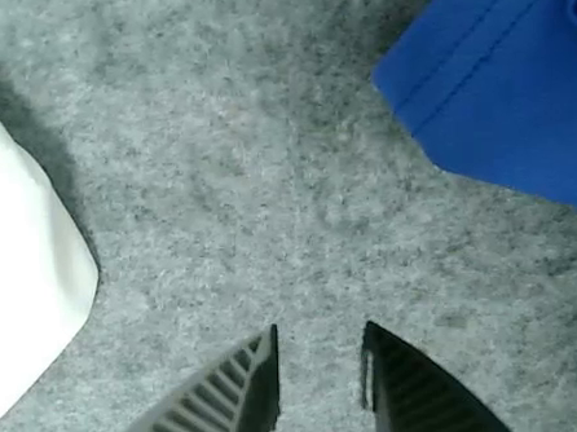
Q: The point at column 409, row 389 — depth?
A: ~107 mm
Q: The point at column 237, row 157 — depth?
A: ~170 mm
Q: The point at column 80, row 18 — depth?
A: ~157 mm
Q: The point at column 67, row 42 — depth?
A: ~159 mm
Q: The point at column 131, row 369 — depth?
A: ~199 mm
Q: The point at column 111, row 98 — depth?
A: ~164 mm
